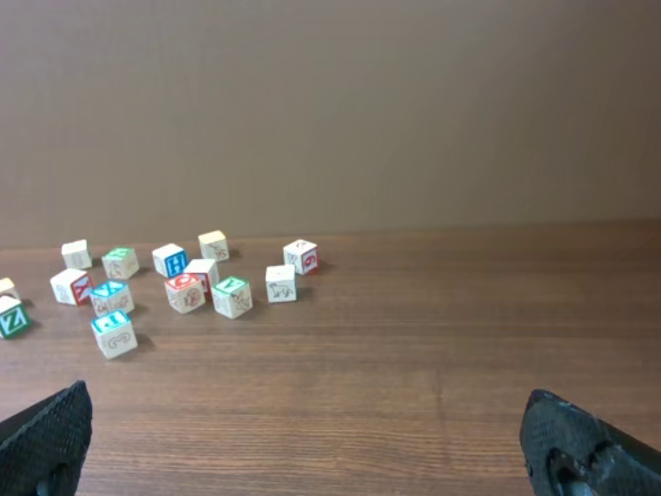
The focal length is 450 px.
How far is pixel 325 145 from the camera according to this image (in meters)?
0.579

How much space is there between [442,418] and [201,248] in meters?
0.366

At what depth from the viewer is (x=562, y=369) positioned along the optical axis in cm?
36.5

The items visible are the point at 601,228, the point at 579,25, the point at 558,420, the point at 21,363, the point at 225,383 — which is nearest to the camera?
the point at 558,420

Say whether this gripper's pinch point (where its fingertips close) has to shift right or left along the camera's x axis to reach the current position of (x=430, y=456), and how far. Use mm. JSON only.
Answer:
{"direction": "right", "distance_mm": 71}

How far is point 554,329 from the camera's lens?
410mm

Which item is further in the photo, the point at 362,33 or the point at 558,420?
the point at 362,33

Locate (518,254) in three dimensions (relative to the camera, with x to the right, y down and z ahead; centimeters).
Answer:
(22.3, 0.7, 54.3)

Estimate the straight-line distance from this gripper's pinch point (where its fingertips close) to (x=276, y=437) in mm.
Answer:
247

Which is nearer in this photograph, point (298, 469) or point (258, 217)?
point (298, 469)

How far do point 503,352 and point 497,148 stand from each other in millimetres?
294

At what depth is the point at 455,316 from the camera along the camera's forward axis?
0.438 m

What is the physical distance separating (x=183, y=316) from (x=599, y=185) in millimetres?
543

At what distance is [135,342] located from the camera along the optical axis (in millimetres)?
418

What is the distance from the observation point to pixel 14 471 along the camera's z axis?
6.8 cm

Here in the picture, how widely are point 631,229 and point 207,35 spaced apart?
58.0 centimetres

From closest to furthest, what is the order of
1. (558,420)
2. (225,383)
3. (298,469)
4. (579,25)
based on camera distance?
1. (558,420)
2. (298,469)
3. (225,383)
4. (579,25)

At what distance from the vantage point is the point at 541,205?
0.610 meters

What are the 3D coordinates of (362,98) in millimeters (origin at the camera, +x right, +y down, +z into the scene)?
(39, -184, 551)

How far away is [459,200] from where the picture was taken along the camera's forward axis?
609mm

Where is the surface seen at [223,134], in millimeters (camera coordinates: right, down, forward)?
(-139, -148, 575)

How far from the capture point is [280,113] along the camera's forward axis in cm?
56.1

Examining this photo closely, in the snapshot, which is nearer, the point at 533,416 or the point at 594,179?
the point at 533,416

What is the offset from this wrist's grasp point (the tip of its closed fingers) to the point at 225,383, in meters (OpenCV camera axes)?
(-0.083, 0.079, 0.275)

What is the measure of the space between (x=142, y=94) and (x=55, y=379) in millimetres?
356

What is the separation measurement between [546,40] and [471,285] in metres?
0.294

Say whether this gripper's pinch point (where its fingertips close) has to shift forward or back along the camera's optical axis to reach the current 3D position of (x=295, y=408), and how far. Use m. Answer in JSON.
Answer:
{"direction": "forward", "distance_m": 0.247}
